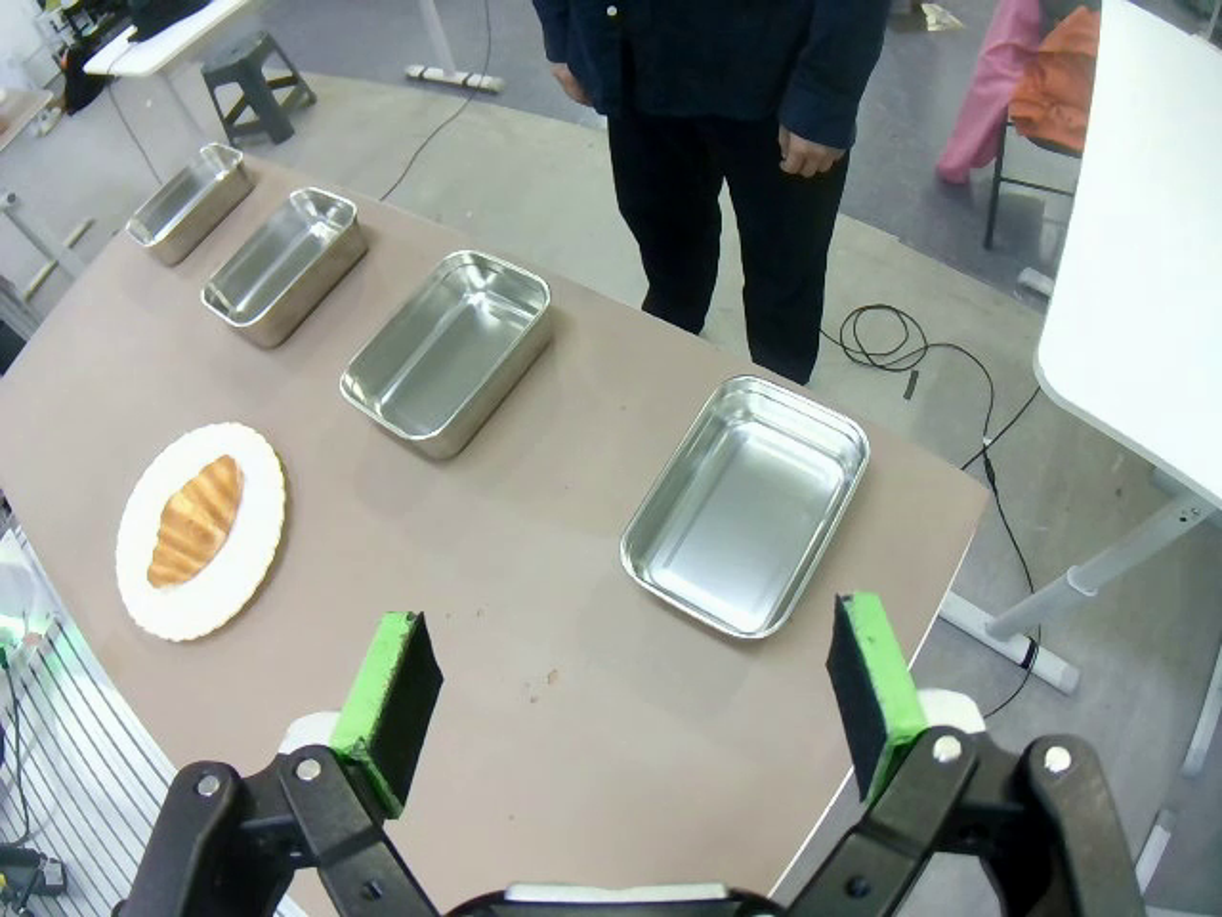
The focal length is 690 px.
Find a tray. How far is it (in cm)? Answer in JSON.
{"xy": [745, 505], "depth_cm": 53.2}
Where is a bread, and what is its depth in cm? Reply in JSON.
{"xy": [199, 516], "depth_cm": 55.5}
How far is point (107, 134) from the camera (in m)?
2.916
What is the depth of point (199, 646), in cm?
54.2
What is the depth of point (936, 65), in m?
2.078
